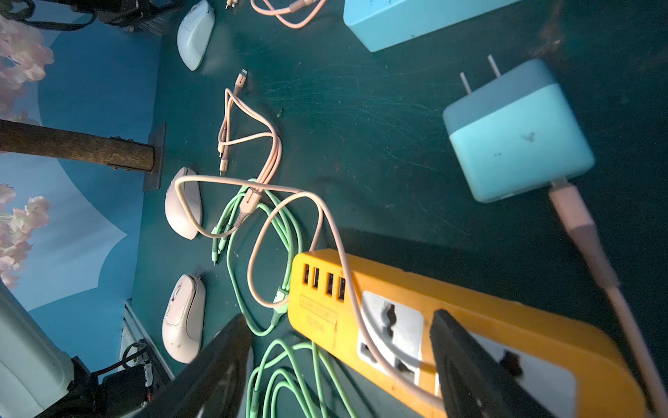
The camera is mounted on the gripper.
Aiming the tool tip at the orange power strip at pixel [505, 322] without moving forward requires 2.6 inches to the right and 0.3 inches up.
Seen from the camera, the orange power strip at pixel [505, 322] lies at a depth of 3.6 inches.
